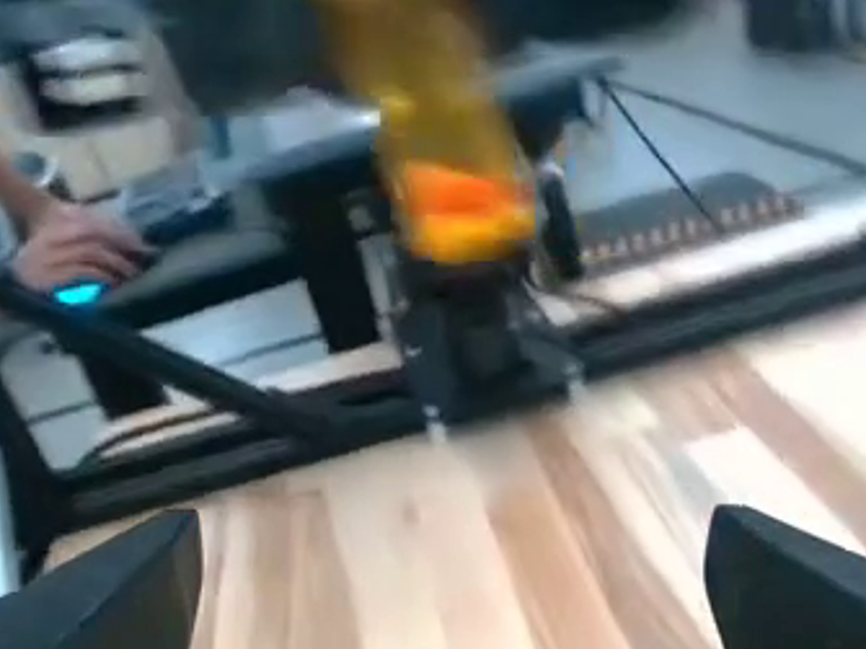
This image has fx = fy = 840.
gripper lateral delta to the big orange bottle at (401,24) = left: 0.7 cm
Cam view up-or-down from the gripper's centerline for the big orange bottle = up
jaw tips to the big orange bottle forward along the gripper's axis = 7.3 cm
